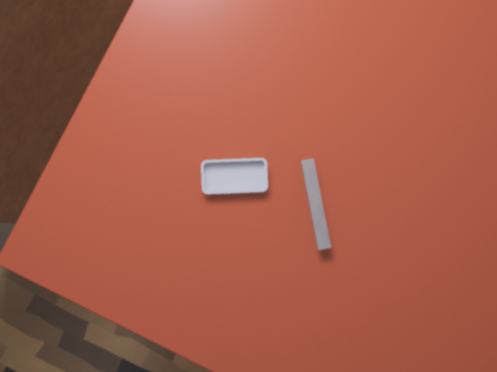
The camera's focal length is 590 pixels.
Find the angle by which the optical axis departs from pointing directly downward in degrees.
6
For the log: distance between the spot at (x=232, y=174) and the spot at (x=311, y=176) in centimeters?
13.4
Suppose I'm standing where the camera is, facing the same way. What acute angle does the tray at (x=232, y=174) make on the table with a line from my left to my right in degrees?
2
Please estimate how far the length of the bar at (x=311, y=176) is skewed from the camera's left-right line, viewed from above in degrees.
79
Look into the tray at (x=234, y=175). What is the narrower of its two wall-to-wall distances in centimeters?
4.9
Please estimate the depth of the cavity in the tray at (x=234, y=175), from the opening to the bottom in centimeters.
0.8
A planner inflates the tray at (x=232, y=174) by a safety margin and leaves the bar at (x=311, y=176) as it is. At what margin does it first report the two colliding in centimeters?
5.8
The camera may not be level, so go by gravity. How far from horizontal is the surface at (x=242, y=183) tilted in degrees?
0
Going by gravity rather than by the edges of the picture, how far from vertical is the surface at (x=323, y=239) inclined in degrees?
90
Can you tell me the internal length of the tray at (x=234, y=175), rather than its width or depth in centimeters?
10.3
